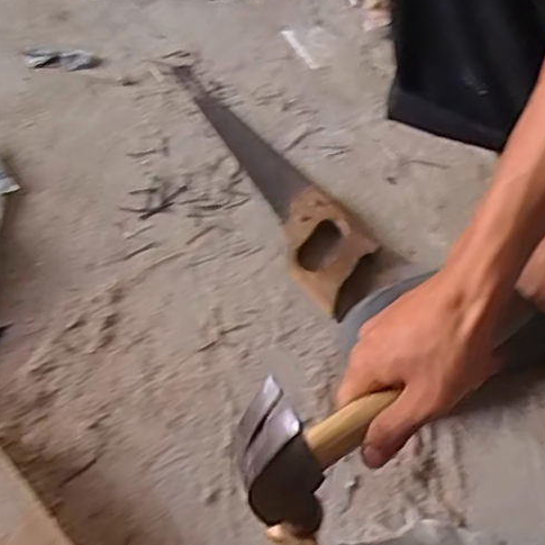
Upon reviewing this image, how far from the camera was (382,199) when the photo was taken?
30.52 inches

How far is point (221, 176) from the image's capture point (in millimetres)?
773

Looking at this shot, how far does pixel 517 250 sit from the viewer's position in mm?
368

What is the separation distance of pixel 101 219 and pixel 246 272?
0.17 metres

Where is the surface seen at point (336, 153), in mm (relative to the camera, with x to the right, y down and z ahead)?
(81, -152, 809)

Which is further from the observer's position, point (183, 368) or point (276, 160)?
point (276, 160)

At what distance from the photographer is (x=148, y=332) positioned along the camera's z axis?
2.155ft

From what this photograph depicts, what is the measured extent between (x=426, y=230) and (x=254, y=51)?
1.242ft

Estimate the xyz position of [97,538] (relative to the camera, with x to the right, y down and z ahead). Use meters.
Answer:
(-0.132, 0.199, 0.550)

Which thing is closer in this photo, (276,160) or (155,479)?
(155,479)

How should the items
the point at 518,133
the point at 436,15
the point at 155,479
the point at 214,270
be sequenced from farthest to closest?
1. the point at 214,270
2. the point at 155,479
3. the point at 436,15
4. the point at 518,133

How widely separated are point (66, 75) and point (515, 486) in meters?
0.71

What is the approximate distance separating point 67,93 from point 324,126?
0.34m

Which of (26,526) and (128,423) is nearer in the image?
(26,526)

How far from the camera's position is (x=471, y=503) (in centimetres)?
57.2

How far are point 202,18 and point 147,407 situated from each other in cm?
60.6

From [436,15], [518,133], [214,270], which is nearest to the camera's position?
[518,133]

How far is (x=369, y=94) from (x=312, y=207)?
0.824 ft

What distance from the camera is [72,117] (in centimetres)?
82.2

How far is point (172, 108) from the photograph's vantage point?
0.84 meters

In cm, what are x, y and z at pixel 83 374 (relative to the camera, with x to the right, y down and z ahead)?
(-17.0, 8.8, 62.9)

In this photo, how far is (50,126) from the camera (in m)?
0.81

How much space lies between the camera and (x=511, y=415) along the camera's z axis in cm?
60.6
